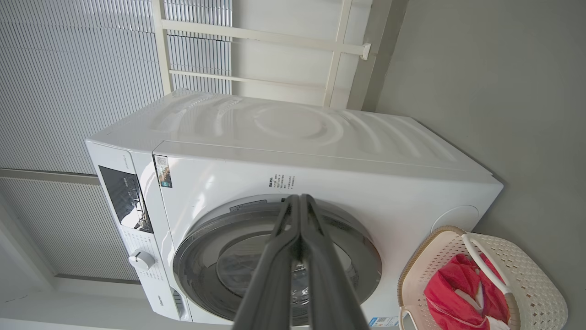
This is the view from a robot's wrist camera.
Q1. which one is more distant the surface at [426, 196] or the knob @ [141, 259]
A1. The knob @ [141, 259].

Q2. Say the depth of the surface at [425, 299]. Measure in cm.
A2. 55.0 centimetres.

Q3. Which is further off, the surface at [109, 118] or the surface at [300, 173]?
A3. The surface at [109, 118].

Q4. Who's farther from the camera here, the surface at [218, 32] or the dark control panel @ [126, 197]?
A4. The surface at [218, 32].

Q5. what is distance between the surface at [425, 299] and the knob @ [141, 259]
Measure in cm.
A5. 71.0 centimetres.

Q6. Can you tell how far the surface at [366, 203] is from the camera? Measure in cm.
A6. 45.4 centimetres.

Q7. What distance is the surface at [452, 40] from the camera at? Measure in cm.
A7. 63.9 centimetres.

